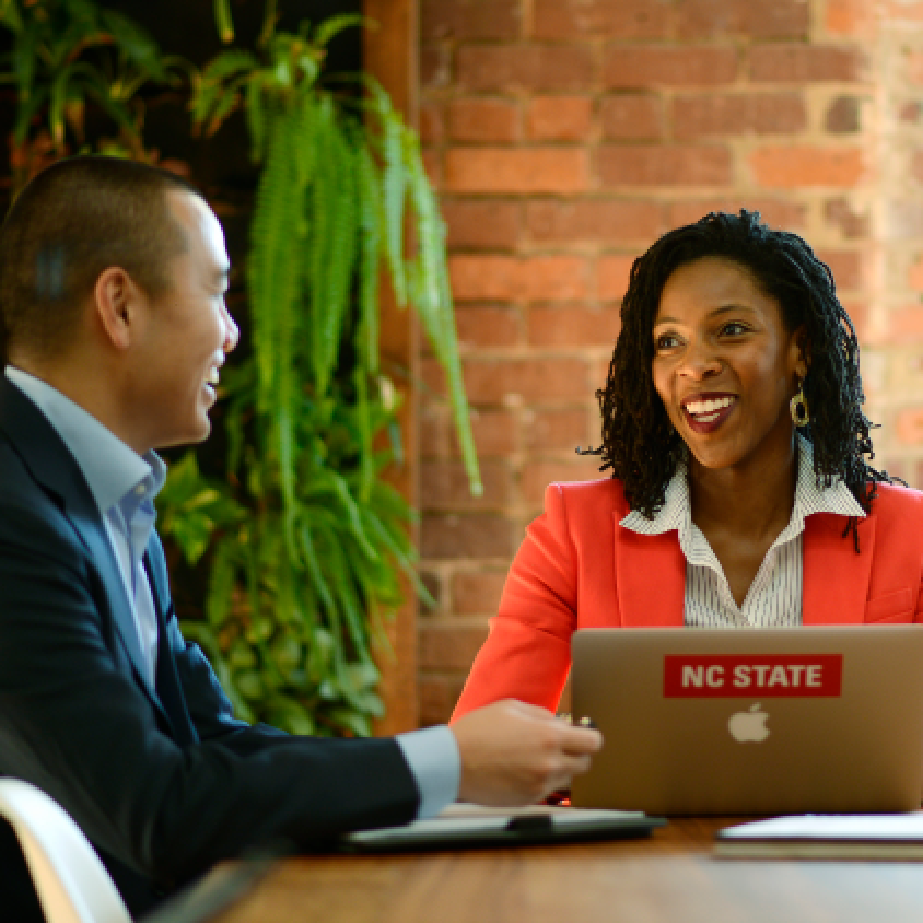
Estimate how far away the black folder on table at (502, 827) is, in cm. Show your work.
Edges: (342, 838), (666, 819)
Real span ≈ 29.1 cm
Span in the image = √((666 - 342)² + (838 - 819)²) = 325 px
Focal length ≈ 1390 px
Depth = focal length × real span / span in the image = 1390 × 29.1 / 325 = 124.5 cm
